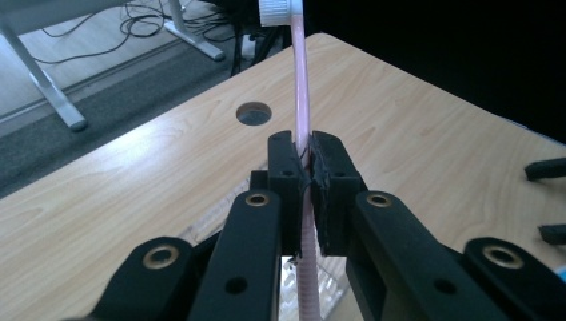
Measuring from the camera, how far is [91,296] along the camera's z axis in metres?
0.247

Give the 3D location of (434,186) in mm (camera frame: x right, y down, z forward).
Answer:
(175, 30, 333)

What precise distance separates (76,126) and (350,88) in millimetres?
1192

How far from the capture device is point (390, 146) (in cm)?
37.0

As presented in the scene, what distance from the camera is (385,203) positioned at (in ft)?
0.245

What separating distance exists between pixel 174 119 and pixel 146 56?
135.8 centimetres

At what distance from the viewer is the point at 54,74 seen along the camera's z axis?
1391mm

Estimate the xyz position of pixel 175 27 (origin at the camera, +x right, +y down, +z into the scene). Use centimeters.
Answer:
(-59.8, -73.9, 160.0)

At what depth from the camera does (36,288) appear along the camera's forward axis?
24.9 centimetres

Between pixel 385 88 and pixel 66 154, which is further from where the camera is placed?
pixel 66 154

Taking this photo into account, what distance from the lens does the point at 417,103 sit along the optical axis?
42.5cm

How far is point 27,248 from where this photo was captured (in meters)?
0.270

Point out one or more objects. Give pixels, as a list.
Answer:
- pink toothbrush (301, 80)

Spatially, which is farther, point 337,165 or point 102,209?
point 102,209

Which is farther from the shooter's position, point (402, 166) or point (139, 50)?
point (139, 50)

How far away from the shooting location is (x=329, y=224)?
8.4 centimetres

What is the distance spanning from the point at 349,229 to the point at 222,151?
11.26 inches

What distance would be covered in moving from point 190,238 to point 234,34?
1.637m
